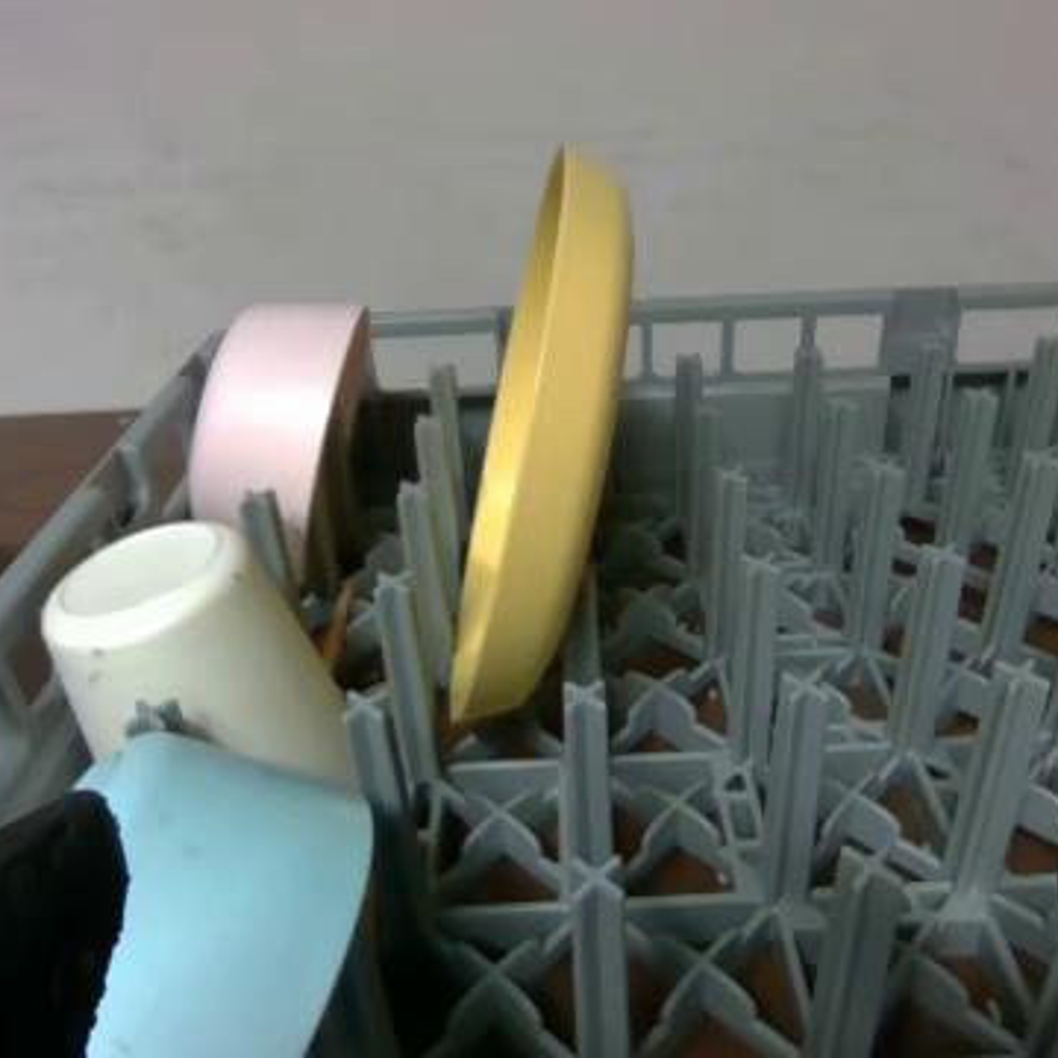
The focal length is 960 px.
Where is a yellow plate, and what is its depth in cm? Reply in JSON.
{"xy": [559, 386], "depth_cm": 22.2}
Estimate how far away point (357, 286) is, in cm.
59.0
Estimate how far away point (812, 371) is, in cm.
43.6
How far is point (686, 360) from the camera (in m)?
0.431
